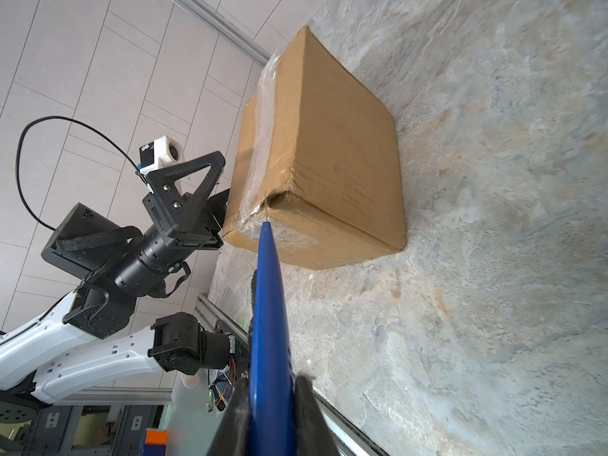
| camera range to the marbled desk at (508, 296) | 214 millimeters |
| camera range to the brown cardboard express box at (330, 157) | 234 millimeters |
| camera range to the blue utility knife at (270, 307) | 99 millimeters |
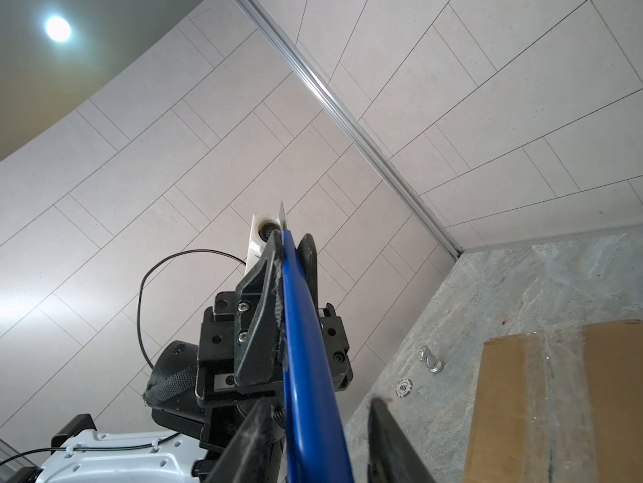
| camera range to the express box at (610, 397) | 193 millimeters |
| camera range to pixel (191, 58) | 717 millimeters |
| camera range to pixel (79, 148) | 618 millimeters |
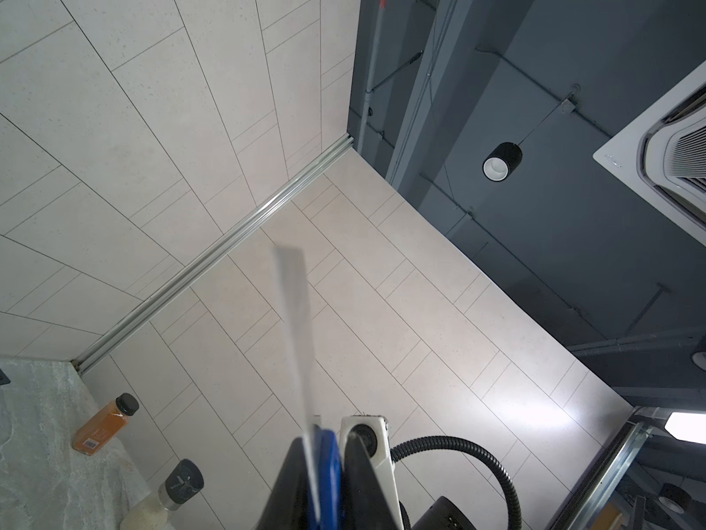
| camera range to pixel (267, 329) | 769 millimeters |
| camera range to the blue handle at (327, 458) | 74 millimeters |
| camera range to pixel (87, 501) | 429 millimeters |
